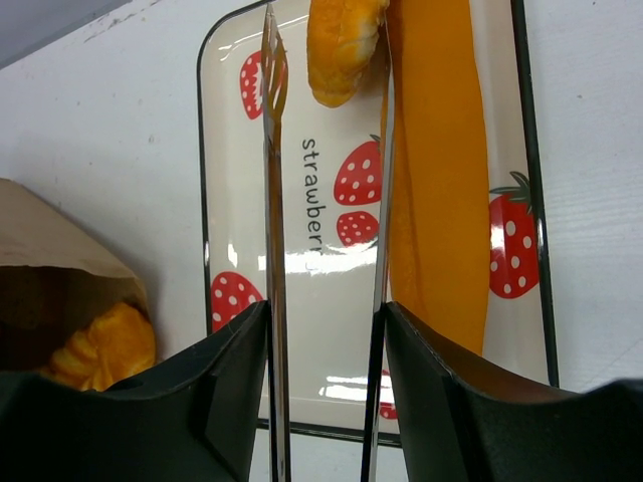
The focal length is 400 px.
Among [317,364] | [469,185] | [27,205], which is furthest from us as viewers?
[27,205]

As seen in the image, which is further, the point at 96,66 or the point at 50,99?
the point at 50,99

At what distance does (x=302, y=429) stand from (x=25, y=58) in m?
0.570

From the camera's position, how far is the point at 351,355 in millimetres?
301

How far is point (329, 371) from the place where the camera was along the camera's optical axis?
308 mm

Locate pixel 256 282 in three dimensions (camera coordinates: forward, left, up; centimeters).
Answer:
(33.9, 6.2, -3.0)

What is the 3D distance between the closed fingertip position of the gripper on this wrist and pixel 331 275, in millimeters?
161

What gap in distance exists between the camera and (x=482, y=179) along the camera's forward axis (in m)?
0.242

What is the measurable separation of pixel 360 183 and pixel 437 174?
82 mm

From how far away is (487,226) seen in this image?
0.241m

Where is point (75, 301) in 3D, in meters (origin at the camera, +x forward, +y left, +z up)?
(0.434, 0.281, -0.060)

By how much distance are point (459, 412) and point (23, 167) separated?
0.611m

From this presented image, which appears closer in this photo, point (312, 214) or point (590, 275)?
point (590, 275)

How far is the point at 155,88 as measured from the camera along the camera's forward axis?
0.401 meters

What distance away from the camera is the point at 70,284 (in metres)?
0.437

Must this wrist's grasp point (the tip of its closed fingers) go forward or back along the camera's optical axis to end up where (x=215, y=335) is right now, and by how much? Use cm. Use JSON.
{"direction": "back", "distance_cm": 4.4}

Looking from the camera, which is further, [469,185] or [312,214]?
[312,214]

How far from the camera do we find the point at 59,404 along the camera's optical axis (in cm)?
3.7

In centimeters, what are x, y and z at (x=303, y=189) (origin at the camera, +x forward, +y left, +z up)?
(32.3, 2.1, 4.7)

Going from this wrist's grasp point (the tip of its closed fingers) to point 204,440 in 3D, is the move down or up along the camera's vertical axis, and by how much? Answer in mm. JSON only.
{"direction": "down", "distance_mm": 17}

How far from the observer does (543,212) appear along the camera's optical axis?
24.3 centimetres

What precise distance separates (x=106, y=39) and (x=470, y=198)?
0.437m

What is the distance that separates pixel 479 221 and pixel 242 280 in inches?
7.99

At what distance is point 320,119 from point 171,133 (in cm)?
16.7

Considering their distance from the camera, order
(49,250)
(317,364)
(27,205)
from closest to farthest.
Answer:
(317,364) → (49,250) → (27,205)

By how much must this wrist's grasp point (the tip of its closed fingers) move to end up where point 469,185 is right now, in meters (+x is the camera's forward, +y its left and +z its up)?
(0.089, -0.086, 0.055)

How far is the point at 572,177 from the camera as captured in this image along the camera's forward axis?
24.5 cm
